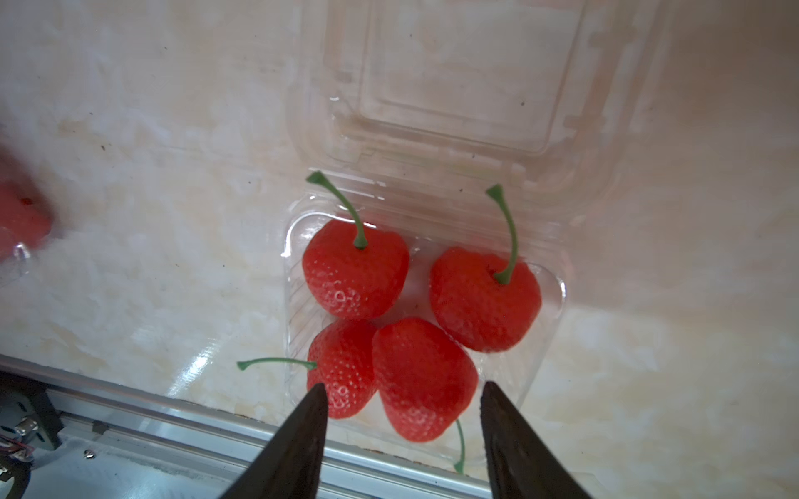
- the container at (447, 97) distance from fingertips: 4 in.
- camera range to the strawberry at (425, 373): 4 in.
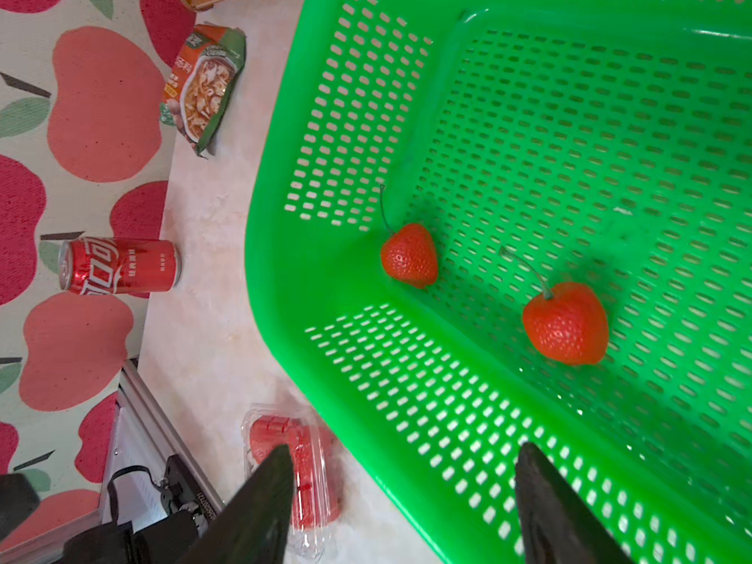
- the strawberry at (410, 261) distance from fingertips: 6 in.
- camera range to the green basket at (651, 106): 8 in.
